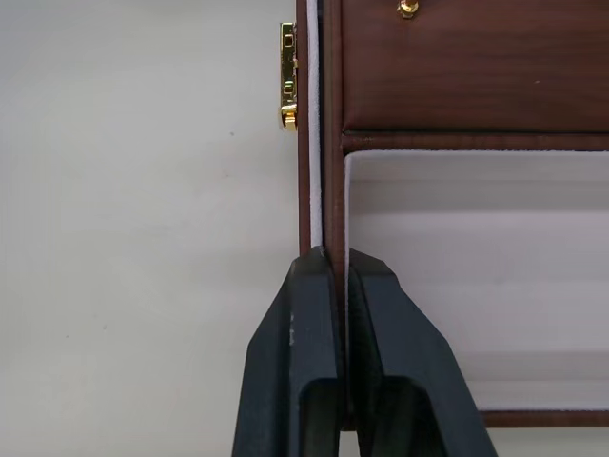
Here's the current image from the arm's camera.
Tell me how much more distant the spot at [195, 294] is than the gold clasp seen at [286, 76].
About 4.7 centimeters further away.
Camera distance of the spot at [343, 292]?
I'd estimate 8.0 centimeters.
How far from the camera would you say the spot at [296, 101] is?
Close to 10.5 centimeters.
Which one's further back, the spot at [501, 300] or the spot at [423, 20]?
the spot at [501, 300]
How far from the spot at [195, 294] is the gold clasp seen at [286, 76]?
Close to 9.5 centimeters.
